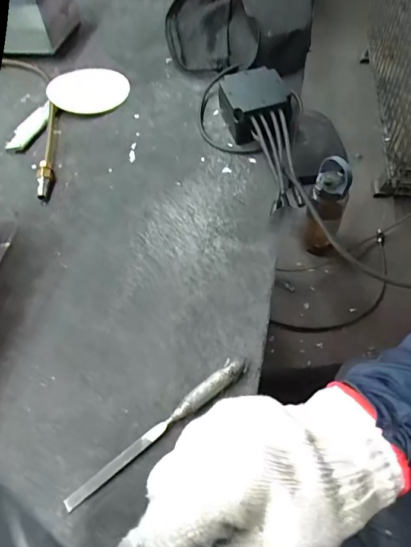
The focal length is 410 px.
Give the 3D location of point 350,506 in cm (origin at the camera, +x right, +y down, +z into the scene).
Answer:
(7.5, 12.0, 20.9)

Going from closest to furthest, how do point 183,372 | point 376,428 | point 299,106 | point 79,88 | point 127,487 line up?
point 376,428, point 127,487, point 183,372, point 299,106, point 79,88

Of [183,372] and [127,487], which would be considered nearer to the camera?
[127,487]

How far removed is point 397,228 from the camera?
1.53 metres

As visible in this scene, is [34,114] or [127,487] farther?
[34,114]

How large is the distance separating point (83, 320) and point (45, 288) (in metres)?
0.06

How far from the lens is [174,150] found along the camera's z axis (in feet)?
1.73

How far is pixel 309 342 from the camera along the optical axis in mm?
1235

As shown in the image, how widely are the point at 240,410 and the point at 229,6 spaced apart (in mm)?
710

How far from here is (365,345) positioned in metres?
1.22

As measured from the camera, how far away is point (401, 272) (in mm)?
1371

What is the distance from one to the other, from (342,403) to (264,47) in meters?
0.52

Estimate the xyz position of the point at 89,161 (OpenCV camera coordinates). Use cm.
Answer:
(-15.0, -14.6, 52.5)

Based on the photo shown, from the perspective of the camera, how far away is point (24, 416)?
0.35 m

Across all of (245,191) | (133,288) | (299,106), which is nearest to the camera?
(133,288)

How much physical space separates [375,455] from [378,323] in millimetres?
1091

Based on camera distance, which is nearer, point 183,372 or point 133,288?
point 183,372

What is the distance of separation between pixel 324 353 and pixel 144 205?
36.13 inches

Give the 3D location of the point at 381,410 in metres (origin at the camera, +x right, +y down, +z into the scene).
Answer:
(0.104, 0.081, 0.240)

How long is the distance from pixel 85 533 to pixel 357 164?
202.3cm

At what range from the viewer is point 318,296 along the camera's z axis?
1367 mm

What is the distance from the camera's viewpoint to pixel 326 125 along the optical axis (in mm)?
2111

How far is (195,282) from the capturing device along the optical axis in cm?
41.6
